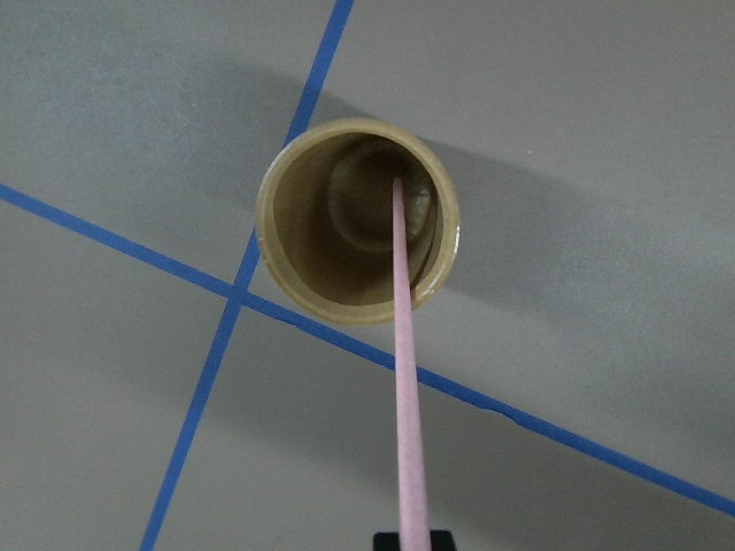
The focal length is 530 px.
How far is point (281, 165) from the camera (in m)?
0.21
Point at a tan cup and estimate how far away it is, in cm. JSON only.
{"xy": [335, 217], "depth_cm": 31.4}
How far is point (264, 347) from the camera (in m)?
0.36
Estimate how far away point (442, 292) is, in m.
0.34
